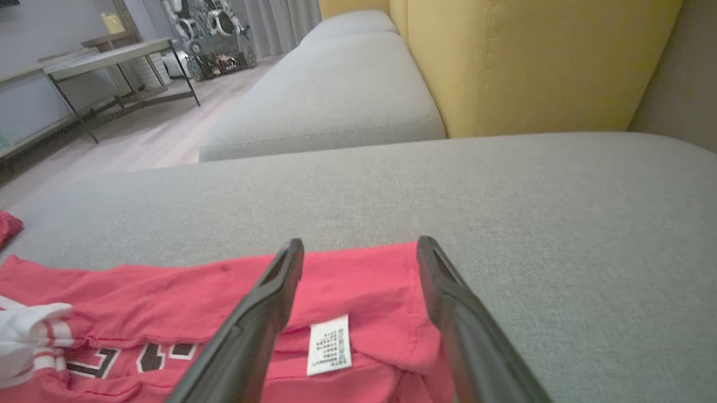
Operator: I want the one farther from the camera, the label at (329, 344) or the metal-legged table at (102, 57).
Robot: metal-legged table
Operator: What depth does the camera see point (158, 153) at (meters)? Roughly is fine. Leave out the unit.
Robot: 1.5
Operator: the depth at point (243, 55) (meters)? Roughly is fine. Leave out the unit.
Robot: 3.0
Operator: how far is it point (130, 225) to the label at (329, 344)
Answer in meters. Roughly is fine. Leave out the unit.
Robot: 0.3
Operator: Which is farther from the spot the photo was taken from, point (588, 210) or point (349, 24)?
Robot: point (349, 24)
Operator: From the viewpoint of this shot, is point (618, 140) under 0.3 meters away?
Robot: no
